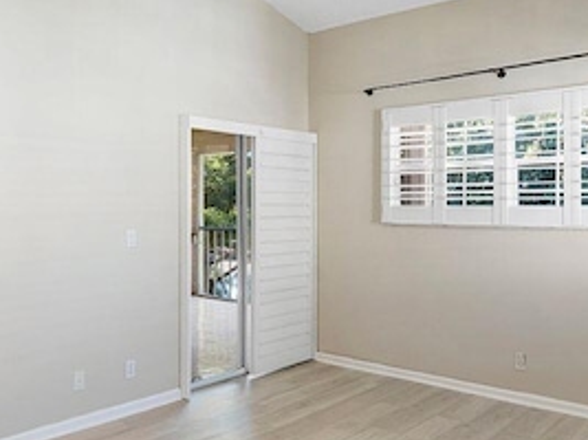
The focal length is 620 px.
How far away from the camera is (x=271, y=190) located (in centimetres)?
511

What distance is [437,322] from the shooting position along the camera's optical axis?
4.85 m

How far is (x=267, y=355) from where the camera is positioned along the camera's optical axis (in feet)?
16.8

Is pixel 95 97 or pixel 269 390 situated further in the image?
pixel 269 390

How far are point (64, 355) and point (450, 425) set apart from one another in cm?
244

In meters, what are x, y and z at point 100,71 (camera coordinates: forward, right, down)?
(3.87, -1.26, -0.96)

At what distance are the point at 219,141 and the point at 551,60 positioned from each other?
16.2 ft

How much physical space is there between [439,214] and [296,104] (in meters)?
1.59

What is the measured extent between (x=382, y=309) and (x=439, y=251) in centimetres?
70

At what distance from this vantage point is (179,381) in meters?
4.45

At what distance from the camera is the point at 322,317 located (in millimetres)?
5570

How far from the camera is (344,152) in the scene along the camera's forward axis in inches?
212

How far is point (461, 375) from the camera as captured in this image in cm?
476

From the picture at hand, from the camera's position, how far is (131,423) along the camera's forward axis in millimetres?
3941

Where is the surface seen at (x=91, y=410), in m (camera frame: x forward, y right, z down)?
(3.89, -1.30, 1.21)

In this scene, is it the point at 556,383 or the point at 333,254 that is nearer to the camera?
the point at 556,383

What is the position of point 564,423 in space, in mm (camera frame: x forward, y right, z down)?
(4115, 1691, 1281)

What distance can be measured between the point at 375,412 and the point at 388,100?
95.6 inches

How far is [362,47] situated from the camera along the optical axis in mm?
5241

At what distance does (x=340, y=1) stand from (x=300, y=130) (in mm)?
1158

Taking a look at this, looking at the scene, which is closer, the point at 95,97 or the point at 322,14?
the point at 95,97
